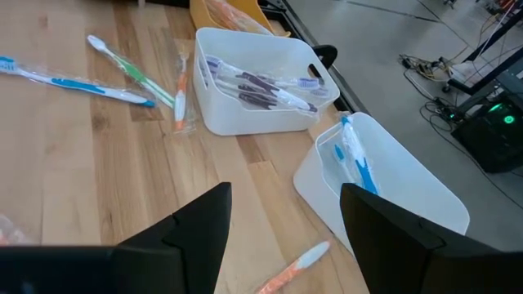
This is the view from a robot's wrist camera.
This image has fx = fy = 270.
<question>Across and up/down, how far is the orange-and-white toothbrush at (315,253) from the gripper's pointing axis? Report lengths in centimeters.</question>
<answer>5.2 centimeters to the right and 17.1 centimeters down</answer>
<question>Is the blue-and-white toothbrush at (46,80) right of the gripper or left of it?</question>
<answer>Left</answer>
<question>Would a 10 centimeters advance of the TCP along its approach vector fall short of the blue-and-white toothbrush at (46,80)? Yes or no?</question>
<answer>Yes</answer>
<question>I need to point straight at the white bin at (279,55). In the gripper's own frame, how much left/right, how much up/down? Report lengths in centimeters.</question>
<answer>1.8 centimeters to the right and 4.4 centimeters up</answer>
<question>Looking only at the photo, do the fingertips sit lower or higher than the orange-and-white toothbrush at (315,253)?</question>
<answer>Higher</answer>
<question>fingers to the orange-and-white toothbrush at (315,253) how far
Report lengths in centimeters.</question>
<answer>23.6 centimeters</answer>
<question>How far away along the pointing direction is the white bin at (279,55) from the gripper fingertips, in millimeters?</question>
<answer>375 millimeters</answer>
